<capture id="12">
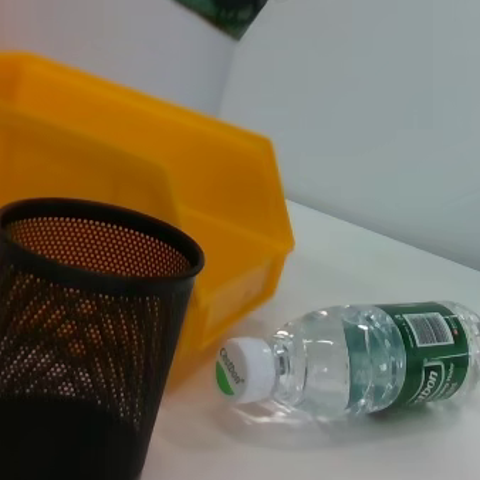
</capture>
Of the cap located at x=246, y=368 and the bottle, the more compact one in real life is the cap.
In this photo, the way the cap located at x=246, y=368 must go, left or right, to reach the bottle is right.
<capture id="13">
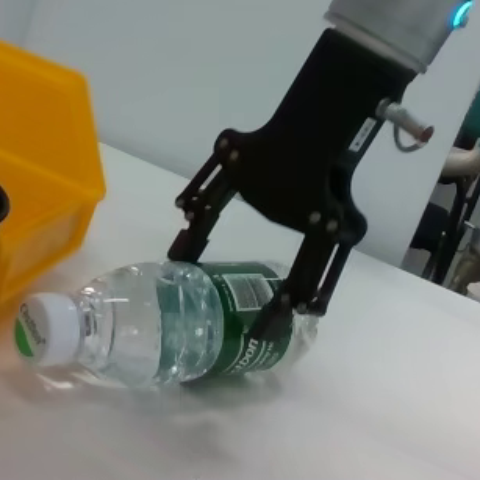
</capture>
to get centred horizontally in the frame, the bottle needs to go right.
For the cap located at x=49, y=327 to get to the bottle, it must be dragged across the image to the right.
